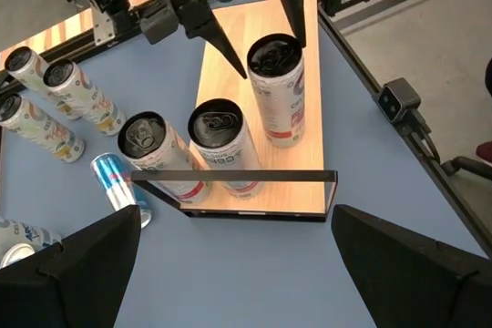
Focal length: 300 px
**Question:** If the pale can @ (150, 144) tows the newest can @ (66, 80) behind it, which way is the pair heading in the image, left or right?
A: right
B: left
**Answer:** A

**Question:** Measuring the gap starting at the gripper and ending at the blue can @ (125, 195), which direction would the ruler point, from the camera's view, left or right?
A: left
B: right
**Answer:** A

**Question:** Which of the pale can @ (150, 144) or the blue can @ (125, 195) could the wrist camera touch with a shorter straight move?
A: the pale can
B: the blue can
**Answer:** A

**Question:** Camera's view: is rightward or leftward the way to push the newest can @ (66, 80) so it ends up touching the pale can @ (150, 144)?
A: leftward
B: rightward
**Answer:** B

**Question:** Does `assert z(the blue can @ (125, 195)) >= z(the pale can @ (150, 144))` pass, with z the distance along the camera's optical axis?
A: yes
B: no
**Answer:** A

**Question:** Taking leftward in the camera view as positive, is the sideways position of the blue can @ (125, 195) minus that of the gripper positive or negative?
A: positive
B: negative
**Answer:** A

